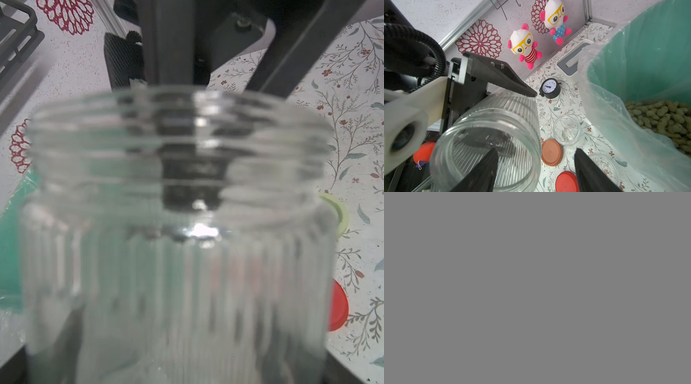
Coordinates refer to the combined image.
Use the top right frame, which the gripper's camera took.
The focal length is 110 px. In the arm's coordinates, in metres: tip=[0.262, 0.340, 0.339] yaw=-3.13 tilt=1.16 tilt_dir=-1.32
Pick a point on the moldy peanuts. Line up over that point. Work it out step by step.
Moldy peanuts: pixel (658, 114)
Going straight down, the gripper lands at: (587, 173)
Gap right in the image ≈ 0.200 m
Gap up in the image ≈ 0.106 m
Image right, in the arm's axes = (cos(yaw), sin(yaw)) = (cos(-3.13), sin(-3.13)) = (-1.000, -0.012)
Image up, in the arm's axes = (-sin(yaw), cos(yaw)) = (0.012, -1.000)
Move = gap right × image right + gap up × image up = 0.200 × (-1.000, -0.012) + 0.106 × (0.012, -1.000) = (-0.199, -0.108) m
Goal = tip + move = (0.262, 0.340) + (-0.199, -0.108) = (0.063, 0.232) m
Length of the move = √((-0.199)² + (-0.108)²) = 0.226 m
Lined up before moving (within 0.02 m)? 0.226 ≥ 0.02, so no
